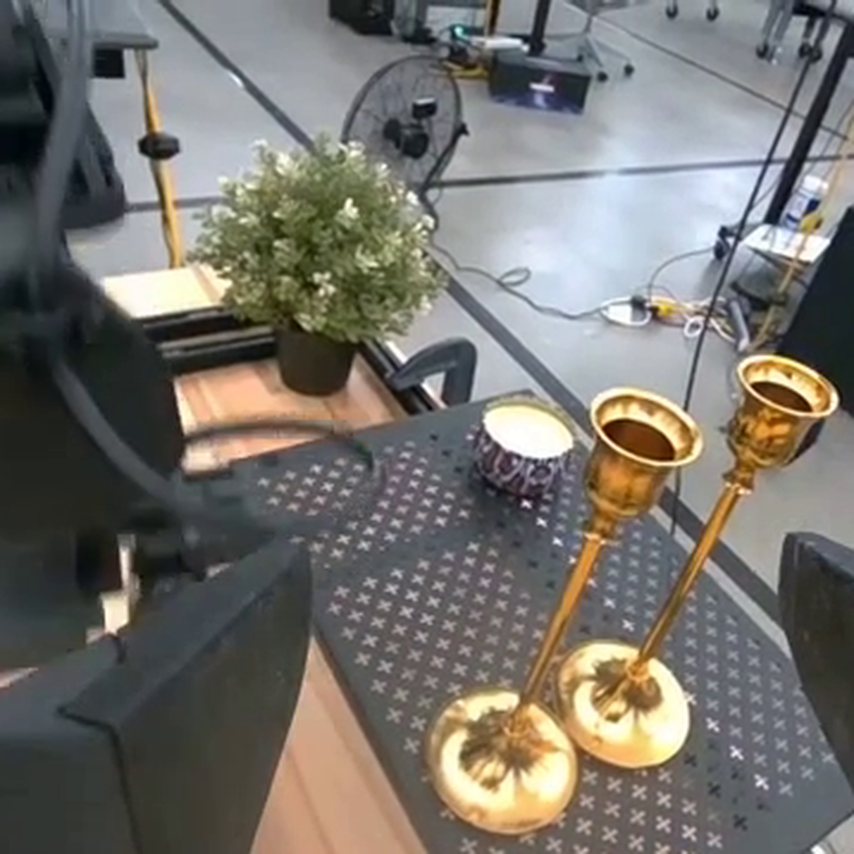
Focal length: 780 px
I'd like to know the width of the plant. The plant is roughly 17.0 centimeters across.
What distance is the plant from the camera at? The photo places the plant at a depth of 59.5 centimeters.
